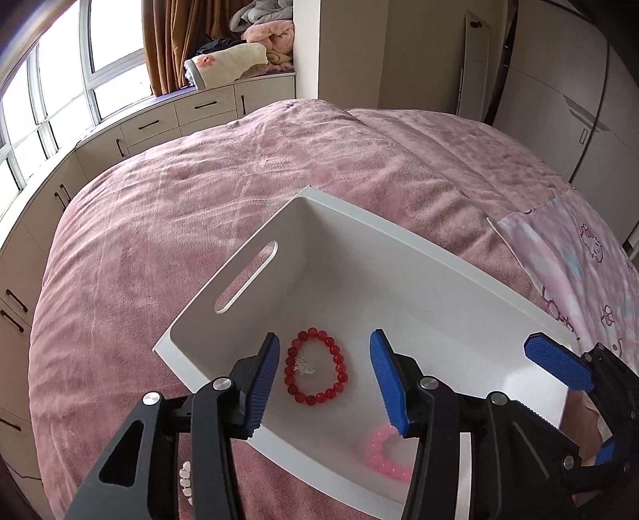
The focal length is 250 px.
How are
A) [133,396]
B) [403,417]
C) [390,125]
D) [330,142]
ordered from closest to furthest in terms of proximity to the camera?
[403,417]
[133,396]
[330,142]
[390,125]

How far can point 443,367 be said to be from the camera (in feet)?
0.711

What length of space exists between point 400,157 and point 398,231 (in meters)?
0.232

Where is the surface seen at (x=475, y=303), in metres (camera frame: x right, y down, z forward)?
(0.124, 0.022, 0.170)

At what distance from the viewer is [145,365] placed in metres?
0.200

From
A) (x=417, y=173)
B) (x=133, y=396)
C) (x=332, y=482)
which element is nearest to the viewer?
(x=332, y=482)

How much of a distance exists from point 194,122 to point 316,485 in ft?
5.181

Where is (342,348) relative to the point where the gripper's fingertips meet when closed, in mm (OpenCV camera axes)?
(20, 35, 101)

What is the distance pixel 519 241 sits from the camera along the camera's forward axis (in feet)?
0.996

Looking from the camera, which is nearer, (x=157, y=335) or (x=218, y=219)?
(x=157, y=335)

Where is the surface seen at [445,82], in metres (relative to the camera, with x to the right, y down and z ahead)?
(0.880, -1.385, 1.179)

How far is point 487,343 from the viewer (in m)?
0.192

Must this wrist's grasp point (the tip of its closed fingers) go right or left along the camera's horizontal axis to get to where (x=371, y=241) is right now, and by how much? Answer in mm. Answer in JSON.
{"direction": "right", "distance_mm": 40}

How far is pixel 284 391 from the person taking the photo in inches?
8.20

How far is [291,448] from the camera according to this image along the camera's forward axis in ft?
0.347

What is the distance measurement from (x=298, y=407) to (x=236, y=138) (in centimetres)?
51.9

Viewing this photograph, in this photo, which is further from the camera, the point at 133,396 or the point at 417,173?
the point at 417,173

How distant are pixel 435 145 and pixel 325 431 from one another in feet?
2.089

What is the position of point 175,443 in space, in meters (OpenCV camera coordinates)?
(-0.050, 0.057, 0.058)

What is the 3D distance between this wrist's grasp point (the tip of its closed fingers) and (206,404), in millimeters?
75

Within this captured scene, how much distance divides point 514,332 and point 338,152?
355 millimetres

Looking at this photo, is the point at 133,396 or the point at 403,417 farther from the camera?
the point at 133,396

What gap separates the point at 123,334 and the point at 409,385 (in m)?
0.301

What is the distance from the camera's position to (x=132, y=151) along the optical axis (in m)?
0.975

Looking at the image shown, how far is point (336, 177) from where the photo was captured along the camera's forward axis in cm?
34.2

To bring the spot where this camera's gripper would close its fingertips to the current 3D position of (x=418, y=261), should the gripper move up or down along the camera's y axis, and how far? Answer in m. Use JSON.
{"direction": "up", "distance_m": 0.046}

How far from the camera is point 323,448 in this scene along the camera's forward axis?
0.584ft
